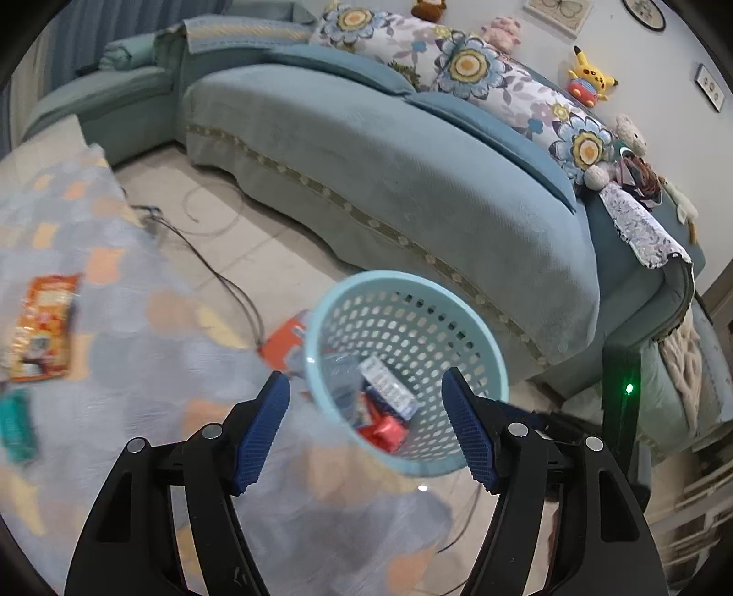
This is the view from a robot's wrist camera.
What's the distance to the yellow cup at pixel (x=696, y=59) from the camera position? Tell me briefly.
I don't see a yellow cup.

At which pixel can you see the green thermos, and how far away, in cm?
I can't tell, because I don't see any green thermos.

